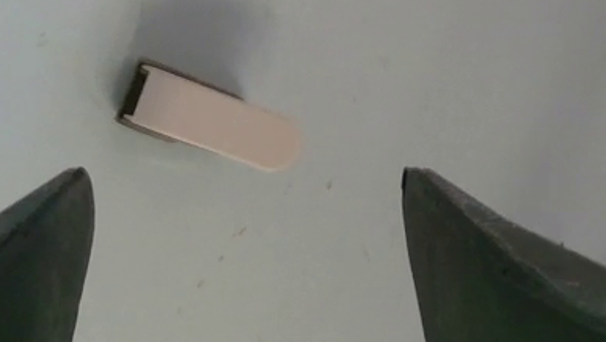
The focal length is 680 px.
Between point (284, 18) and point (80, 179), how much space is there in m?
0.187

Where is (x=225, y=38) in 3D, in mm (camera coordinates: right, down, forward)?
(-34, -57, 286)

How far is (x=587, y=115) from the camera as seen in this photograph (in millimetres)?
526

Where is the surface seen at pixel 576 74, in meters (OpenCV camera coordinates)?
(0.198, -0.071, 0.499)

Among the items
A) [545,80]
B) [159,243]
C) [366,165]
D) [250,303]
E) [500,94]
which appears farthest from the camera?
[545,80]

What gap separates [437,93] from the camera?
396 mm

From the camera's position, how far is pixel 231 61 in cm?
29.2

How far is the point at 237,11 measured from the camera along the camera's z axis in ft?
0.938

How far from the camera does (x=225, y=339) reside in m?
0.341

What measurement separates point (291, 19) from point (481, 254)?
8.83 inches

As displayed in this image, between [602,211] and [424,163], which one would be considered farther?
[602,211]

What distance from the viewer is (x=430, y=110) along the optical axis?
1.299 feet

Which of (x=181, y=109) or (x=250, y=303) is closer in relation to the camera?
(x=181, y=109)

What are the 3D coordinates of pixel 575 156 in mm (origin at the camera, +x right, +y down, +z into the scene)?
(206, -13, 532)

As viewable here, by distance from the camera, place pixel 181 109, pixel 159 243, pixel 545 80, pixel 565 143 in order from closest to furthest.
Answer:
pixel 181 109, pixel 159 243, pixel 545 80, pixel 565 143

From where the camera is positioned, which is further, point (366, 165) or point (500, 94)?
point (500, 94)

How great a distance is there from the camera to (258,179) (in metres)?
0.324

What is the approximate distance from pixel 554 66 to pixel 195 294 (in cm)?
30.2

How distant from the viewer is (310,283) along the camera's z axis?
1.214 ft

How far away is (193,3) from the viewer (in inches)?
10.64

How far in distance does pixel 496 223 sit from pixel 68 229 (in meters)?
0.077

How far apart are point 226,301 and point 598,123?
355mm

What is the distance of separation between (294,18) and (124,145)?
0.099 meters
